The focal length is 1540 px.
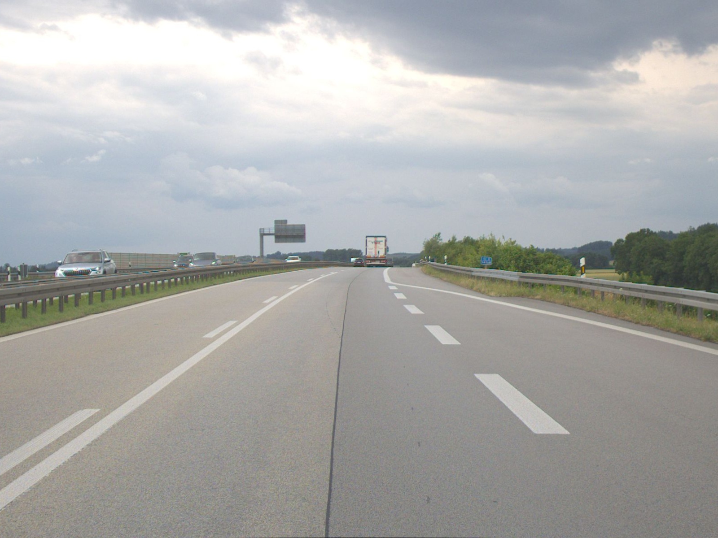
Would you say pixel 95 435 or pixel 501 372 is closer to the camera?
pixel 95 435

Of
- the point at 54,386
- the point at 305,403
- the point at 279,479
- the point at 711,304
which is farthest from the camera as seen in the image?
the point at 711,304

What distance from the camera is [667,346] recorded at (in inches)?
948

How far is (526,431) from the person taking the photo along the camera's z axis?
42.0 feet

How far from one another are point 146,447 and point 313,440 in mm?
1346

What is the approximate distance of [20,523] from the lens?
8426 millimetres

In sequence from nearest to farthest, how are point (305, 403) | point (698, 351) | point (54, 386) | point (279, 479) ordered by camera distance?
1. point (279, 479)
2. point (305, 403)
3. point (54, 386)
4. point (698, 351)

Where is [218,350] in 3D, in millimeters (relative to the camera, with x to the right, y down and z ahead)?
(-2032, 1176, 22209)

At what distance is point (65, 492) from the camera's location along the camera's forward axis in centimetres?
953

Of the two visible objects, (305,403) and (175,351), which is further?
(175,351)

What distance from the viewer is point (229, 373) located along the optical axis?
727 inches

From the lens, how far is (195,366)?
19197mm

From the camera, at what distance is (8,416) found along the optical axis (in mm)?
13550

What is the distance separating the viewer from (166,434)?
12417 mm

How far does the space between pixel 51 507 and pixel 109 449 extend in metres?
2.51

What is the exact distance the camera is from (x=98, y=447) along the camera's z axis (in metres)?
11.6

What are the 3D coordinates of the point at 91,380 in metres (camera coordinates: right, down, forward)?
(-3.03, 1.25, 17.39)

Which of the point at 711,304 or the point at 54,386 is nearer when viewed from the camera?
the point at 54,386

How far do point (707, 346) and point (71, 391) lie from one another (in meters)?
11.5

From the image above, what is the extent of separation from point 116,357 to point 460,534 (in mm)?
13305

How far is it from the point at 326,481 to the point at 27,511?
6.86 feet

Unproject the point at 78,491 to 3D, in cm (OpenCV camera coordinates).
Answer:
(-174, 137, 951)

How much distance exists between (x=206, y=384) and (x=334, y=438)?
4.74 metres
